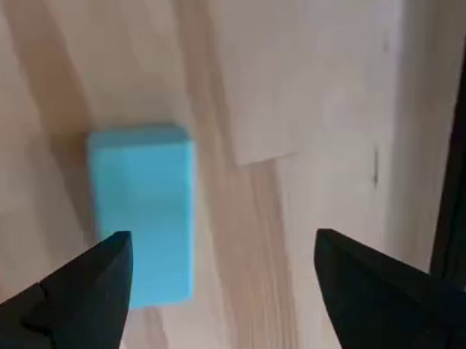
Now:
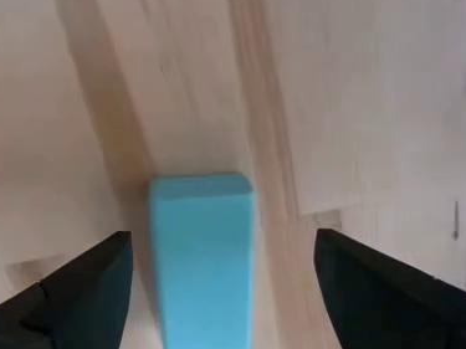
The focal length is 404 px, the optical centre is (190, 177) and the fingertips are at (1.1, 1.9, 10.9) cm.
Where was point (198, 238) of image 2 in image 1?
[138, 188]
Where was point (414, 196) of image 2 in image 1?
[339, 146]
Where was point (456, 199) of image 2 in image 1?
[376, 147]
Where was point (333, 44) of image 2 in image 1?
out of view
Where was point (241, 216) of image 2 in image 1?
[180, 165]
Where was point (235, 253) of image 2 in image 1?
[176, 207]
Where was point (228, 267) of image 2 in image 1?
[170, 221]
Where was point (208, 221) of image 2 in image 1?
[147, 170]
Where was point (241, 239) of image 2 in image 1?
[180, 189]
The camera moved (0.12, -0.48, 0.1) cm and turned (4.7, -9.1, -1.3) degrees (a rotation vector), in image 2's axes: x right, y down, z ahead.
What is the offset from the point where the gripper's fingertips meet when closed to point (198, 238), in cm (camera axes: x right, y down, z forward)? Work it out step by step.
Same point in image 1: (138, 188)
Lens distortion: small
Without the rotation = (138, 188) rotated by (-4.7, 9.1, 1.3) degrees = (202, 221)
Shift in y = 221 - 238 = -17 px
Pixels from centre = 221 - 177 = 44 px
Depth = (focal length * move down - pixels from centre * move ahead) / shift = (404 * (-0.48) - 44 * 0.1) / (-17) = (-193.92 - 4.4) / (-17) = -198.32 / (-17) = 11.7 cm
Right of the camera = (x - centre x) * depth / focal length = (198 - 190) * 11.7 / 404 = 0.2 cm
Down from the camera = (y - centre y) * depth / focal length = (238 - 177) * 11.7 / 404 = 1.8 cm
Offset = (right, down, depth) - fingertips = (0.2, 1.8, 11.7) - (1.1, 1.9, 10.9) = (-0.9, -0.1, 0.8) cm
Between the fingers? maybe
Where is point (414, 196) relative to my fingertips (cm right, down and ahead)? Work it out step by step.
Same point in image 1: (339, 146)
Lens distortion: small, but the point shifts too little to triangulate reliably
Depth ~ 13.5 cm
Right of the camera = (x - centre x) * depth / focal length = (414 - 190) * 13.5 / 404 = 7.5 cm
Down from the camera = (y - centre y) * depth / focal length = (196 - 177) * 13.5 / 404 = 0.6 cm
Offset = (right, down, depth) - fingertips = (7.5, 0.6, 13.5) - (1.1, 1.9, 10.9) = (6.4, -1.3, 2.6) cm
Between the fingers? no
